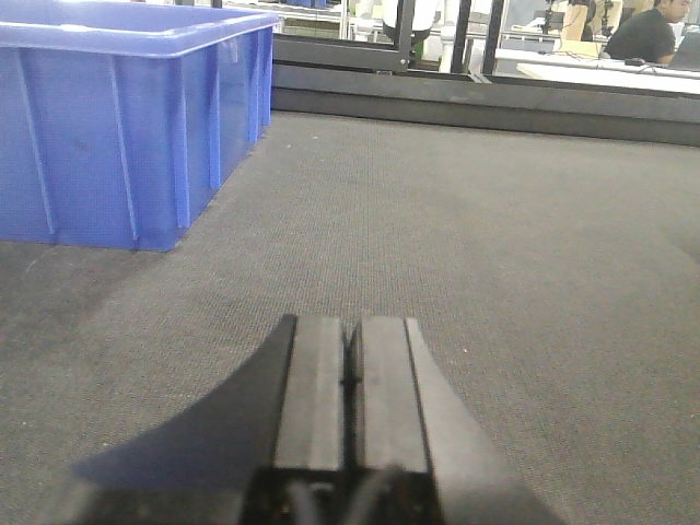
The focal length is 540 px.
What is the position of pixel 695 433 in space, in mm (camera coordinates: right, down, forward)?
(171, 94, 260)

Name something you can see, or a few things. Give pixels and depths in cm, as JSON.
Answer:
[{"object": "blue plastic bin", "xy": [119, 119], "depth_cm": 38.5}]

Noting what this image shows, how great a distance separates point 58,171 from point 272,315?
0.197 meters

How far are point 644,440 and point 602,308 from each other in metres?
0.149

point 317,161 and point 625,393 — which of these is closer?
point 625,393

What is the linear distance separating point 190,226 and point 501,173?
1.432 feet

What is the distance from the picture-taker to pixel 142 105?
0.380 metres

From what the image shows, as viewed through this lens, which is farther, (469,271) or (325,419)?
(469,271)

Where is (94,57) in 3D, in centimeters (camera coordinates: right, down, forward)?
(-16.4, -12.2, 36.8)

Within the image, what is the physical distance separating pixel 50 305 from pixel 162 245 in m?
0.093

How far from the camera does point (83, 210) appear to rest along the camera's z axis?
0.424 m

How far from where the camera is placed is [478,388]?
1.060ft

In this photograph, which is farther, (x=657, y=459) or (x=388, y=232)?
(x=388, y=232)

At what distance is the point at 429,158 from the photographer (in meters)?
0.762

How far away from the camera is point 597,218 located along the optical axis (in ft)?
1.964

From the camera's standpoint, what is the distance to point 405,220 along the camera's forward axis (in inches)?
21.50

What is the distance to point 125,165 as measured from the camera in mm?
386

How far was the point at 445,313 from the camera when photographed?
0.391 meters
